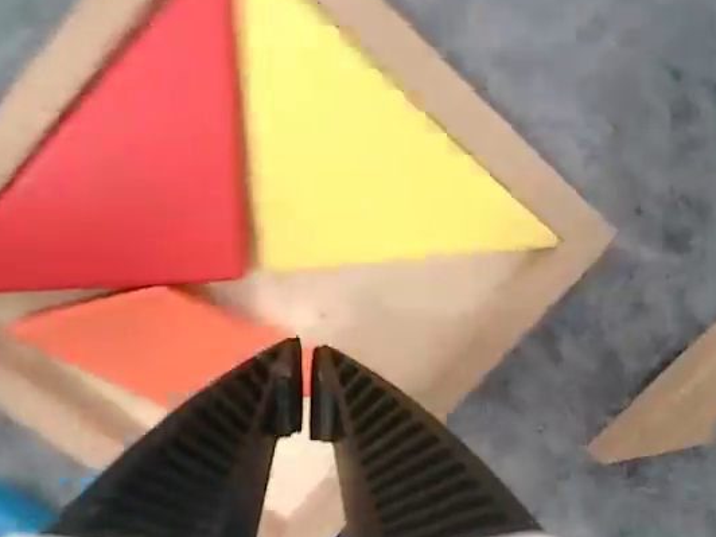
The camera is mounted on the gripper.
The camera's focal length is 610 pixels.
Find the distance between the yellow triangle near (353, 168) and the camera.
13.9 centimeters
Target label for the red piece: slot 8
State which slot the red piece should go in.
The red piece should go in slot 8.
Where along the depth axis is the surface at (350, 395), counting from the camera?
11.2 centimeters
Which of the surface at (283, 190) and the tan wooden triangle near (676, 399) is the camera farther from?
the tan wooden triangle near (676, 399)
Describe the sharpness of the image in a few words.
Somewhat blurry and soft
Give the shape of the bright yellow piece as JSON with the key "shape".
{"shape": "triangle"}
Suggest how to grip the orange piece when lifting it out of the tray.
Gently, by its opposite edges
